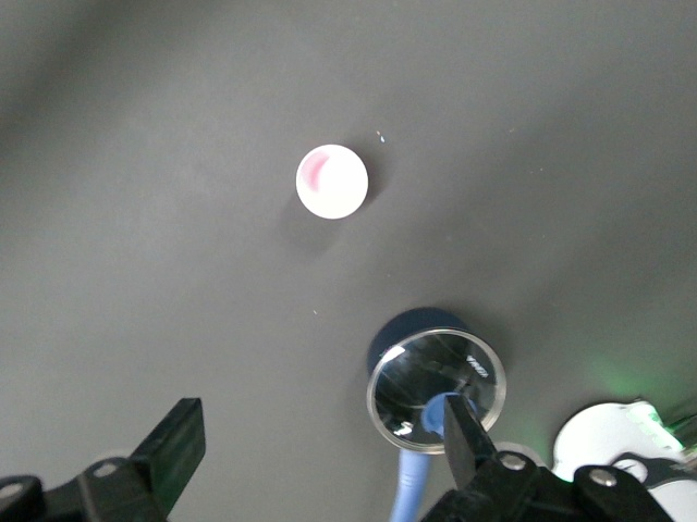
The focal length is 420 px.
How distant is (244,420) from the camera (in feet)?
1.95

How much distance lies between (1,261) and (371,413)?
1.616 ft

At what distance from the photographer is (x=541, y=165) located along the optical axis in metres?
0.54

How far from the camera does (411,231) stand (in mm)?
545

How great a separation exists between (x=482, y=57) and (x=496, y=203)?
17.7 cm

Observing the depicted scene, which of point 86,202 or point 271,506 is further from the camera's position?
point 271,506

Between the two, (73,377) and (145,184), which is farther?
(73,377)

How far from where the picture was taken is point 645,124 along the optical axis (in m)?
0.53

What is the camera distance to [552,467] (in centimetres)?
64.1

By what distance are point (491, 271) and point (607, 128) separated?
0.752 feet

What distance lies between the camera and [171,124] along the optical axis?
49.2 cm

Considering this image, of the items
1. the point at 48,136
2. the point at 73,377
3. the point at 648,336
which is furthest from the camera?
the point at 648,336

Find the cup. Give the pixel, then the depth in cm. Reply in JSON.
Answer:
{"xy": [332, 182], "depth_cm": 49.3}

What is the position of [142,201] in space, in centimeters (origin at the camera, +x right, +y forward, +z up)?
(-25.6, 51.1, 7.8)

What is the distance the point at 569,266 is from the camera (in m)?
0.57

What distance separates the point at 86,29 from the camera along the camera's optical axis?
461mm

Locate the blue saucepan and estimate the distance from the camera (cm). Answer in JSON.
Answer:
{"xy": [436, 375], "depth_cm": 51.8}

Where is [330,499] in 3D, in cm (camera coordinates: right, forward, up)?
(-3.3, 63.9, -35.8)

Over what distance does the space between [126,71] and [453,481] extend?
27.90 inches
